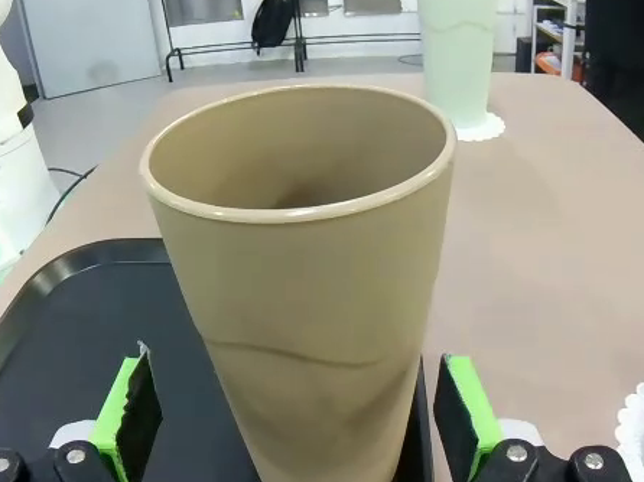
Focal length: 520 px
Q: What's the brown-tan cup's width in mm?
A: Approx. 69 mm
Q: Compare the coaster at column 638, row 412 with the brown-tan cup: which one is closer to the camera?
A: The brown-tan cup
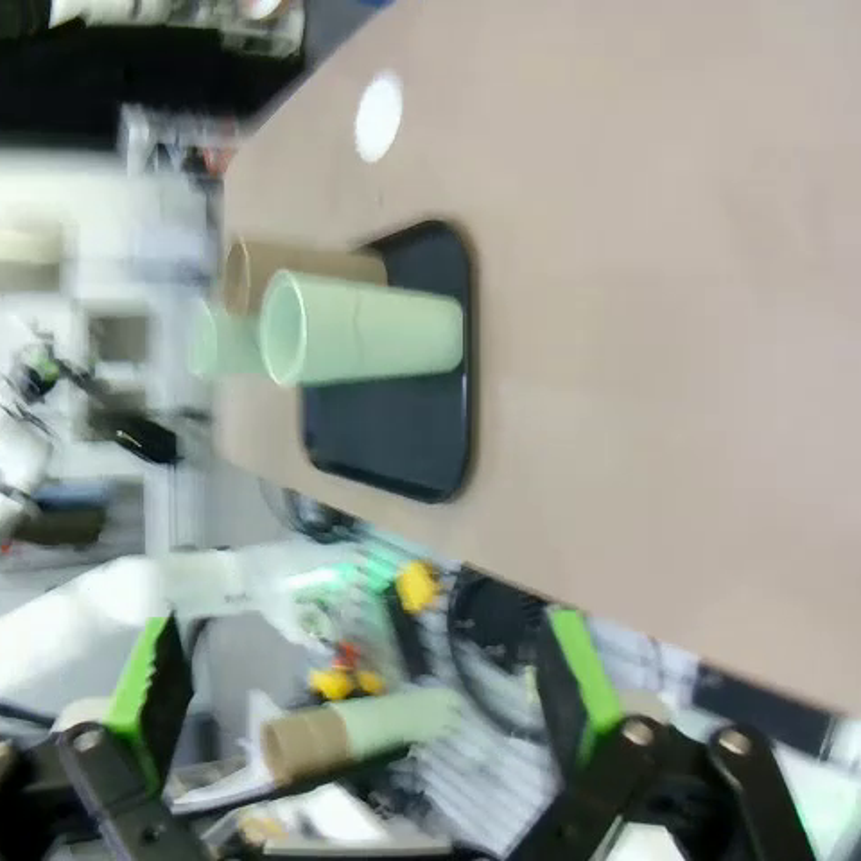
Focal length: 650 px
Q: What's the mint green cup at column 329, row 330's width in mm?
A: Approx. 77 mm
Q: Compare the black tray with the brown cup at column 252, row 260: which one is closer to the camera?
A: The brown cup
